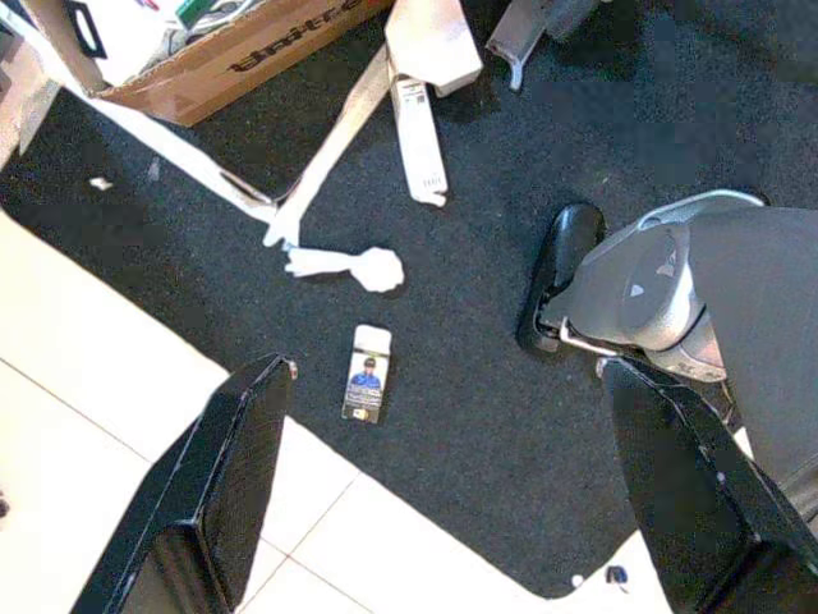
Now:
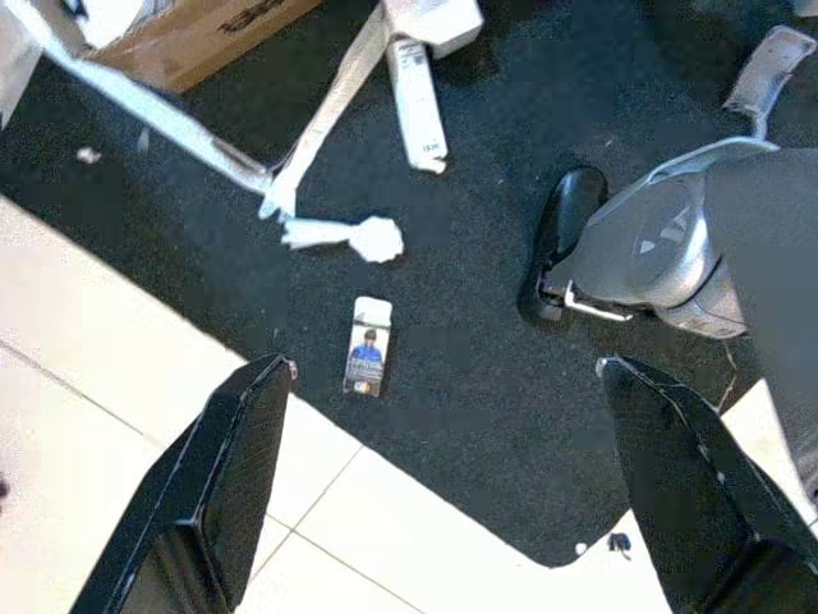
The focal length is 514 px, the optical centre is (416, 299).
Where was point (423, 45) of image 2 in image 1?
[425, 85]
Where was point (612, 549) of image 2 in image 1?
[609, 582]
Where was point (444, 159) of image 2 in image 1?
[444, 193]
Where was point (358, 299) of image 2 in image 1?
[358, 328]
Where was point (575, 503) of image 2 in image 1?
[572, 534]
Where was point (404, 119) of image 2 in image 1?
[406, 154]
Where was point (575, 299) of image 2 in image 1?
[570, 335]
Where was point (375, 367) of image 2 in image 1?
[373, 394]
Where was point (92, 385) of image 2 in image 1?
[95, 406]
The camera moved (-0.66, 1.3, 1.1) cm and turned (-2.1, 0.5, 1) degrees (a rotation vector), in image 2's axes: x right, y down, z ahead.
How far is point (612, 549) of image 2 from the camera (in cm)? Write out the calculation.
Same point in image 1: (609, 582)
Lens distortion: small
With the camera's turn undone = (609, 582) rotated by (2.1, -0.5, -1) degrees = (605, 554)
Parallax in x = 605 - 612 = -7 px, too small to triangulate
Estimated depth ≈ 72.8 cm
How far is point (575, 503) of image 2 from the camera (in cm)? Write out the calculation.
Same point in image 1: (572, 534)
Lens distortion: small
With the camera's turn undone = (572, 534) rotated by (2.1, -0.5, -1) degrees = (569, 508)
Parallax in x = 569 - 575 = -6 px, too small to triangulate
Estimated depth ≈ 71.1 cm
